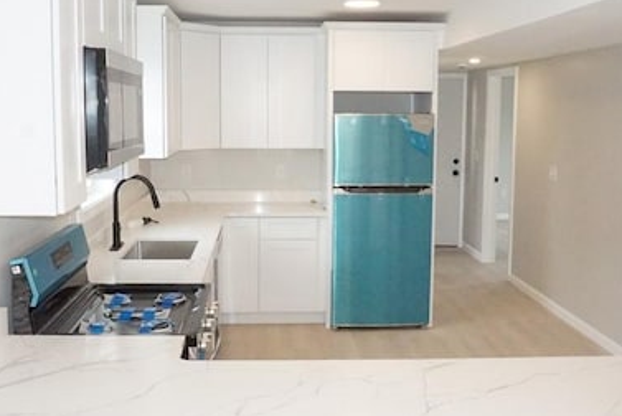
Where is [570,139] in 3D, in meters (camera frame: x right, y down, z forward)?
(1.85, -0.49, 5.14)

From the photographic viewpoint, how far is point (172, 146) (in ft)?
13.8

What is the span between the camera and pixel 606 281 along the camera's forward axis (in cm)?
463

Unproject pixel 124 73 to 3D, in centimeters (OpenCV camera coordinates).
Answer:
(-63, -45, 236)

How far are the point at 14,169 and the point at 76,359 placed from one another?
0.55 metres

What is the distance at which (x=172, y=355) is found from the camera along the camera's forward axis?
1994 millimetres

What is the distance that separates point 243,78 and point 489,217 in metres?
3.33

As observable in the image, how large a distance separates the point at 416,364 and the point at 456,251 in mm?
5812

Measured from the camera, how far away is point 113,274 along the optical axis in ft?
10.1

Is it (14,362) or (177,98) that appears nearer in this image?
(14,362)

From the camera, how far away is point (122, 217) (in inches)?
173

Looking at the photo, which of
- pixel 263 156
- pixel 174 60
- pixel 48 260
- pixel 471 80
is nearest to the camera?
pixel 48 260

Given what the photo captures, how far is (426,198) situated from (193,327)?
2672 mm

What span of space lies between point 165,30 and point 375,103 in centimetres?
191

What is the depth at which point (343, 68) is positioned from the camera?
4655 millimetres

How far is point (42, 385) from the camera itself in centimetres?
177

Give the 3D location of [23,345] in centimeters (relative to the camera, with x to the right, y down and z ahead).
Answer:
(-85, 41, 209)

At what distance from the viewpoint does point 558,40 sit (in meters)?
3.94

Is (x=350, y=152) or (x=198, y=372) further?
(x=350, y=152)

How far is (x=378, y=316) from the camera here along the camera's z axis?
4885 mm

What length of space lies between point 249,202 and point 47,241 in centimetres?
296

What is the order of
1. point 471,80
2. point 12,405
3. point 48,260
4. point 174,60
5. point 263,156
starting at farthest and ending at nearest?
point 471,80 → point 263,156 → point 174,60 → point 48,260 → point 12,405

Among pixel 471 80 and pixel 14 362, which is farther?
pixel 471 80
